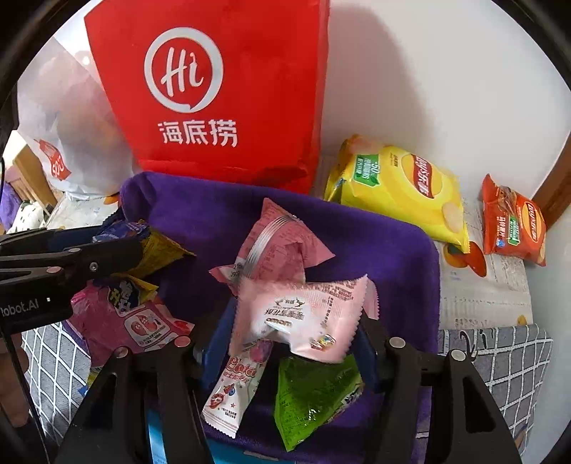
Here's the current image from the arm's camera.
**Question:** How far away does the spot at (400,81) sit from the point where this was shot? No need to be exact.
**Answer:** 7 inches

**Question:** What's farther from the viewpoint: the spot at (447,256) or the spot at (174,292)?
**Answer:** The spot at (447,256)

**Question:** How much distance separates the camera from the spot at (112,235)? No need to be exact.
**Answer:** 4 inches

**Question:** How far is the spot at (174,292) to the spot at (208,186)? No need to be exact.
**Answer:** 4 inches

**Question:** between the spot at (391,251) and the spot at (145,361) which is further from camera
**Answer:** The spot at (391,251)

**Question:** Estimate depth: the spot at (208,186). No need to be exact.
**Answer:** 8 inches

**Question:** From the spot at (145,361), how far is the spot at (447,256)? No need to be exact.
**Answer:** 11 inches

